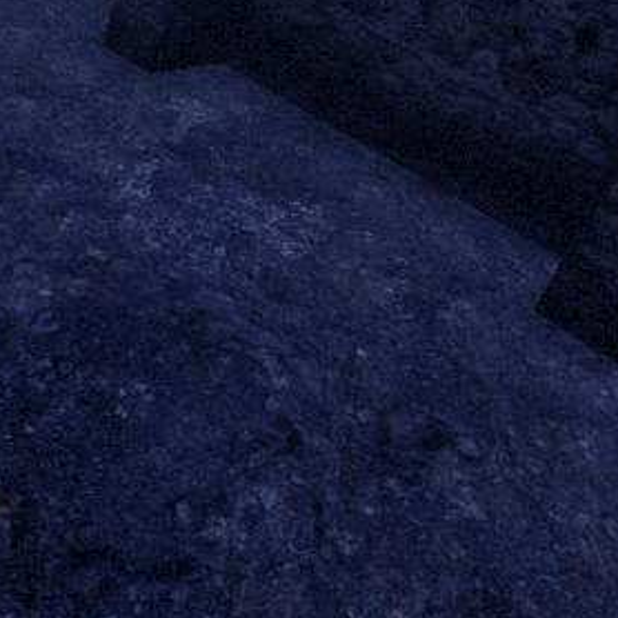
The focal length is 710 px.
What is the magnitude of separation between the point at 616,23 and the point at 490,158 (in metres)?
1.43

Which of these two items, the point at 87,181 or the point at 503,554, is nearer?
the point at 503,554

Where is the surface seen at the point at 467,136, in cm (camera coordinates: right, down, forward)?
(136, -152, 604)

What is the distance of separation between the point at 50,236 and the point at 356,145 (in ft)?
11.3

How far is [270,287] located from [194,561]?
5.79ft

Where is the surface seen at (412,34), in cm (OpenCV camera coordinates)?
(90, -240, 590)

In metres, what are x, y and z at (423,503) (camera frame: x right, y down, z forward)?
(0.48, 0.79, 3.34)

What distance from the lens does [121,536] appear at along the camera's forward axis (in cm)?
264

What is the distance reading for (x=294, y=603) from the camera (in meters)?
2.74

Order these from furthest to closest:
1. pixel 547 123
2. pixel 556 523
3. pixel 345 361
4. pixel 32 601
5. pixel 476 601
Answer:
pixel 547 123, pixel 345 361, pixel 556 523, pixel 476 601, pixel 32 601

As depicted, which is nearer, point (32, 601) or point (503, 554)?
point (32, 601)

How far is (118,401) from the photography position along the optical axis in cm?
308

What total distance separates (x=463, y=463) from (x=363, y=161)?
10.7 ft

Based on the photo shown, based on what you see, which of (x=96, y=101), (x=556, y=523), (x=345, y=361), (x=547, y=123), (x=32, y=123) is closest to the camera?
(x=556, y=523)

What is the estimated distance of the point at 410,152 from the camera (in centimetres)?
633

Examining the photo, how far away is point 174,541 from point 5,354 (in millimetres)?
1053

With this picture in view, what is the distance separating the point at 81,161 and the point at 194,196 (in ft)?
2.52

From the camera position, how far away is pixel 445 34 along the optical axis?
5.77 m

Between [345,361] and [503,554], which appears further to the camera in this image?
[345,361]

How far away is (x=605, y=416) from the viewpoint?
175 inches

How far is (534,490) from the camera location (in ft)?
12.1

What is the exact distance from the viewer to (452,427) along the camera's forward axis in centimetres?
381

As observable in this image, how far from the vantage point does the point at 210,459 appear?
10.0ft
